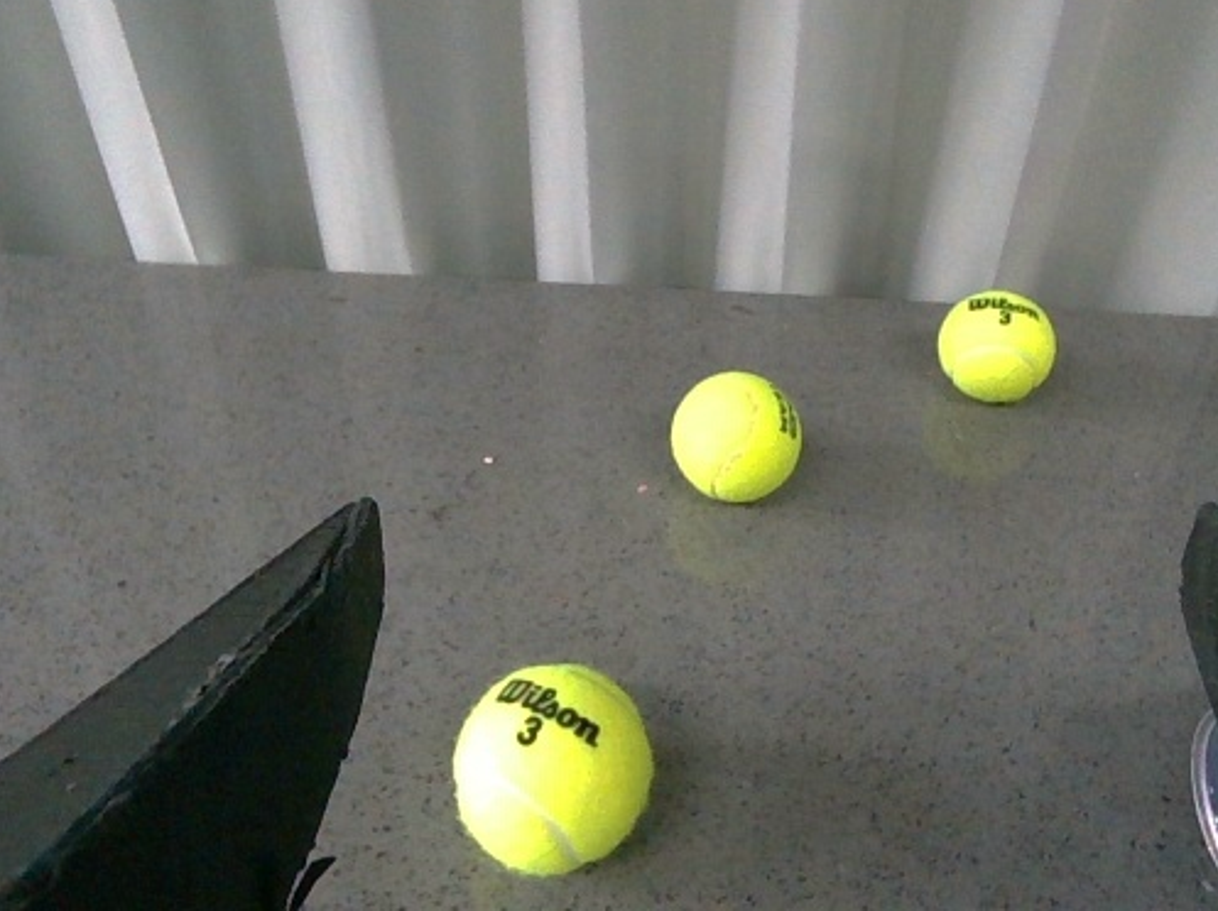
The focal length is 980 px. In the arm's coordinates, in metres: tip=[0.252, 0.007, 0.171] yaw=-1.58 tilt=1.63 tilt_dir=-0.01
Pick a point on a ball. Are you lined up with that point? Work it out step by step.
Ball: at (552, 762)
Going straight down, the gripper lands: below the image
Gap right in the image ≈ -0.046 m
Gap up in the image ≈ 0.140 m
Image right, in the arm's axes = (cos(yaw), sin(yaw)) = (cos(-1.58), sin(-1.58)) = (-0.009, -1.000)
Image up, in the arm's axes = (-sin(yaw), cos(yaw)) = (1.000, -0.009)
Move = gap right × image right + gap up × image up = -0.046 × (-0.009, -1.000) + 0.140 × (1.000, -0.009) = (0.140, 0.045) m
Goal = tip + move = (0.252, 0.007) + (0.140, 0.045) = (0.392, 0.052) m
Length of the move = √(0.140² + 0.045²) = 0.147 m
Lined up (within 0.02 m)? 0.147 ≥ 0.02, so no
